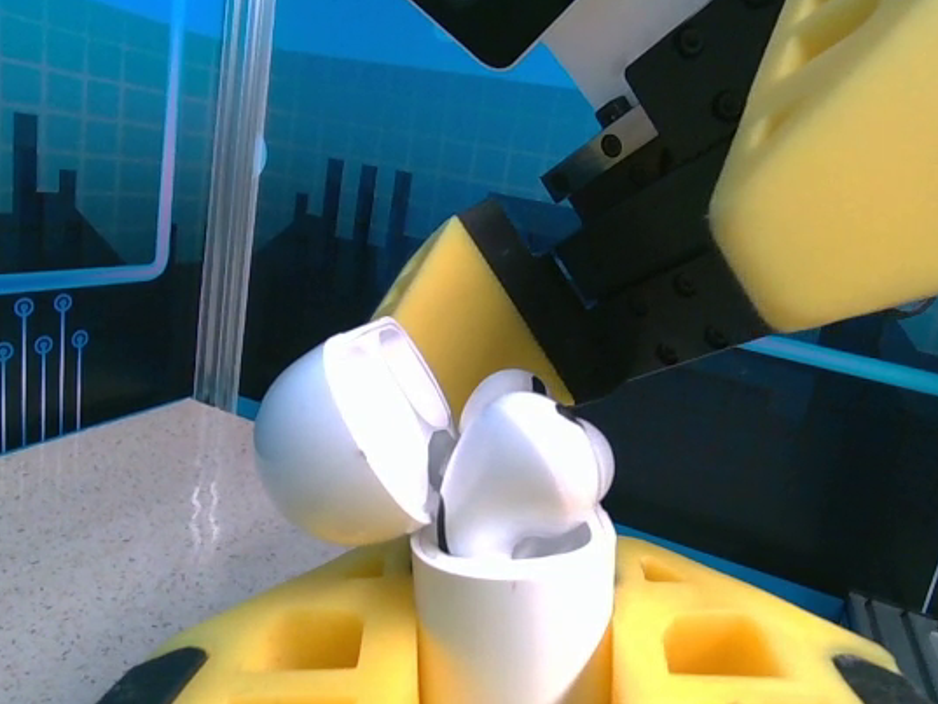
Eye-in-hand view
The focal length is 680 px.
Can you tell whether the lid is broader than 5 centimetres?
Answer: no
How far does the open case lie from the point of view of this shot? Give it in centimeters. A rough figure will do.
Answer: 6 centimetres
